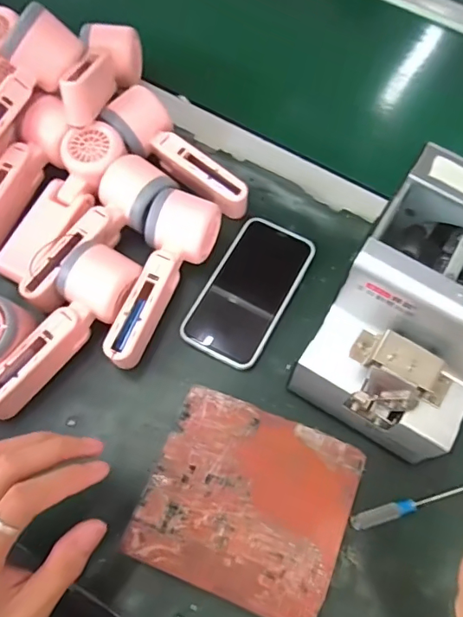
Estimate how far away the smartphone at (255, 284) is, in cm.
46.5
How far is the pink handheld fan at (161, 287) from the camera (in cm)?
43.6
